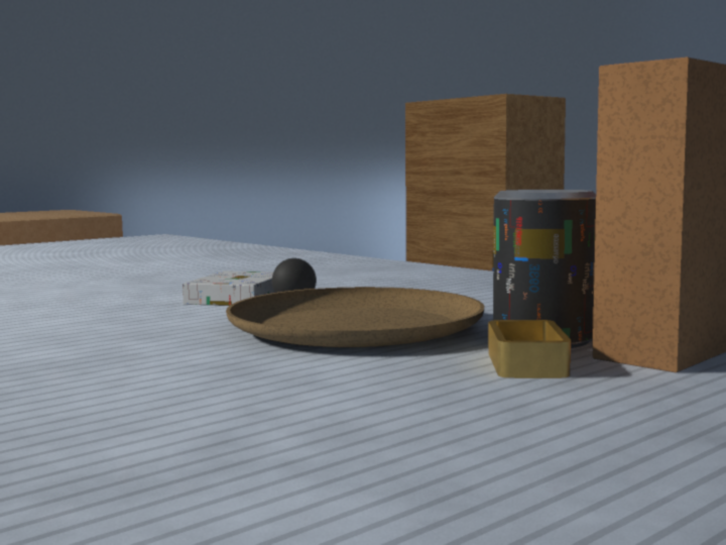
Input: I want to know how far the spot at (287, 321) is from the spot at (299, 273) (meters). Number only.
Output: 0.103
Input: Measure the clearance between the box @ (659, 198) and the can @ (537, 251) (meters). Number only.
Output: 0.021
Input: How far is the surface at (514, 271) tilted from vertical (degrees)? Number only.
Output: 0
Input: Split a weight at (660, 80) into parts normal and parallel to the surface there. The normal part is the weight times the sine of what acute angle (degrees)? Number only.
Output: 0
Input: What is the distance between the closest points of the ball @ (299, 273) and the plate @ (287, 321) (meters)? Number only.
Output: 0.023
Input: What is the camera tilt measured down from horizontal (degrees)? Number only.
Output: 7
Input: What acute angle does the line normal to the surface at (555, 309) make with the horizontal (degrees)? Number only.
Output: 0
